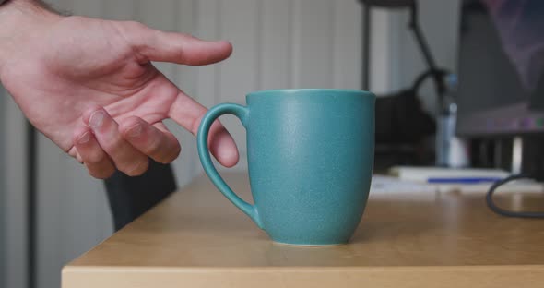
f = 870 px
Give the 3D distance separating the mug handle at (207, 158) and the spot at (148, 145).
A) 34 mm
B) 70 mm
B)
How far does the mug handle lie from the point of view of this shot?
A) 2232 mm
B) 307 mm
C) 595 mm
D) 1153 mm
C)
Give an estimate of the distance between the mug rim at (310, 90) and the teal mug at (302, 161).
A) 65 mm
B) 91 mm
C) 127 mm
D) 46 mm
D)
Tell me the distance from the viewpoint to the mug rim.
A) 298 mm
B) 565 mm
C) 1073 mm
B)
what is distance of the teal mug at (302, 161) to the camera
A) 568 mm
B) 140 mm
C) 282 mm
A)
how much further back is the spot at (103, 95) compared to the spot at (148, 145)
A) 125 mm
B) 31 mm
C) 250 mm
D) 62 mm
A)
